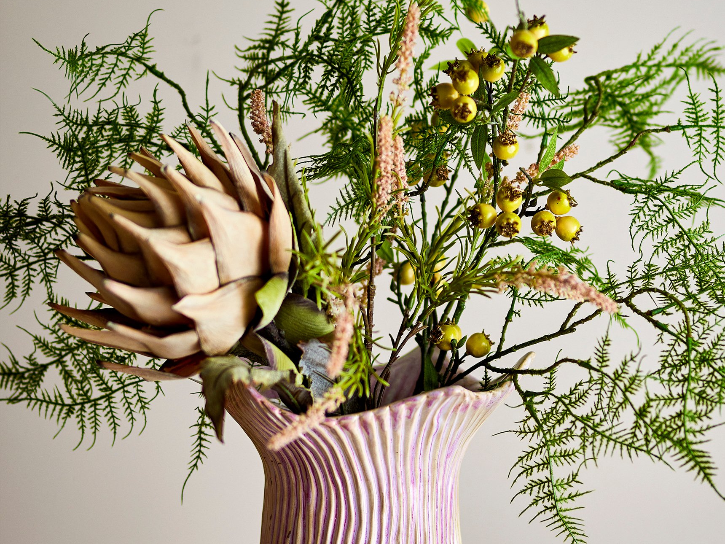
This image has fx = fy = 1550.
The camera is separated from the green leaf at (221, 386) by 0.957 m.
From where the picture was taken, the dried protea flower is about 0.950 m away.
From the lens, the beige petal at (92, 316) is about 1.010 m away.
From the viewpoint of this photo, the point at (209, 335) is 0.979 m away.
